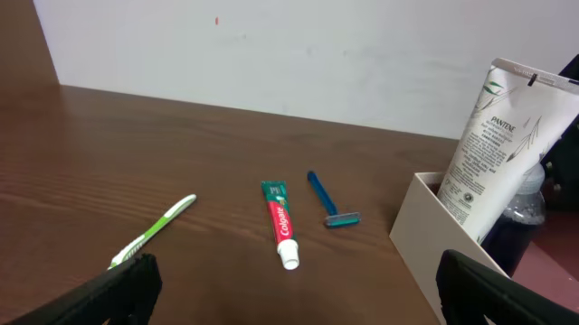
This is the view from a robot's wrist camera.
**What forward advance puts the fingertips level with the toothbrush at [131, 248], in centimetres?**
15.1 cm

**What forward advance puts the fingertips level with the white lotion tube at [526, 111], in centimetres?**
13.3 cm

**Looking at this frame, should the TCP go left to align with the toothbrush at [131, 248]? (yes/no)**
yes

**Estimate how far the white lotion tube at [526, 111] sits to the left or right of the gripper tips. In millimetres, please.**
168 mm to the right

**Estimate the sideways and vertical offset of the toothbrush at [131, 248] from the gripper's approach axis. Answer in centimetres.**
15.9 cm to the left, then 13.1 cm down

